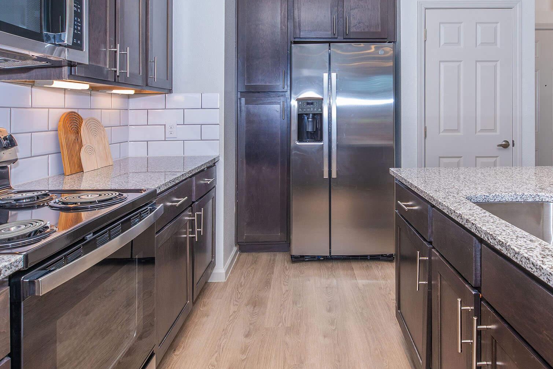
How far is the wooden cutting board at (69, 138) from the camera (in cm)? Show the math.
Edges: (70, 111), (70, 174)
True size ≈ 31.5 cm
Size in pixels = 174 - 111 = 63 px
Focal length ≈ 400 px
Distance = focal length · true size / size in pixels = 400 · 31.5 / 63 = 200.0 cm
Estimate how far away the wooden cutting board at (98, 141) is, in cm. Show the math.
Edges: (88, 117), (99, 168)
True size ≈ 28.1 cm
Size in pixels = √((99 - 88)² + (168 - 117)²) = 52 px
Distance = focal length · true size / size in pixels = 400 · 28.1 / 52 = 216.2 cm
